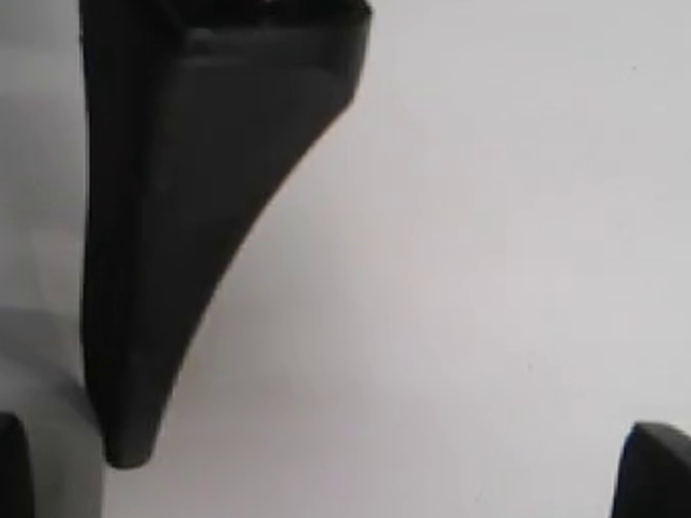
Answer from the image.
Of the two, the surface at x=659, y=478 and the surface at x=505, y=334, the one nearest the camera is the surface at x=659, y=478.
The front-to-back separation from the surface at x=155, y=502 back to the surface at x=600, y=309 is 36 millimeters.
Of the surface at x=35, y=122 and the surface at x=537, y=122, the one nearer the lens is the surface at x=35, y=122.
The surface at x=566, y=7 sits 214 millimeters from the camera.
